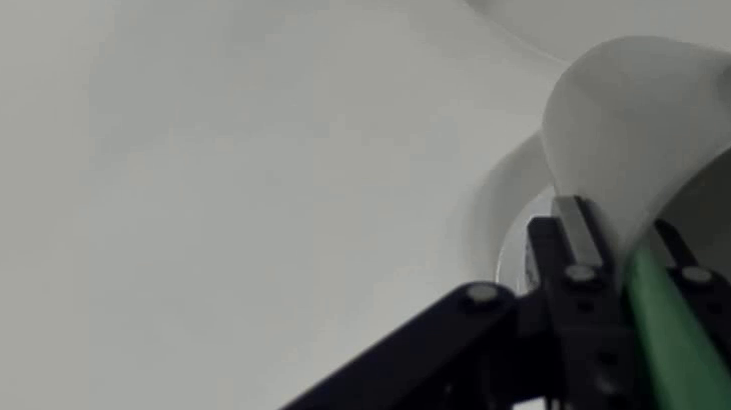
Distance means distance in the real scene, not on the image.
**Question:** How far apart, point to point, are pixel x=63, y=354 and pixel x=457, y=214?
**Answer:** 237mm

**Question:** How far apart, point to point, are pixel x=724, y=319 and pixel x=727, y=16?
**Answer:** 269mm

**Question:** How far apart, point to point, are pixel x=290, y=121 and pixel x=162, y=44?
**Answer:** 69mm

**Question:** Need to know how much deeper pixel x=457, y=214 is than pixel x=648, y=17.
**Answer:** 64mm

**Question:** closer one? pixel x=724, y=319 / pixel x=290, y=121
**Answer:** Pixel x=724, y=319

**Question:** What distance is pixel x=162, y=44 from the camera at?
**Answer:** 364mm

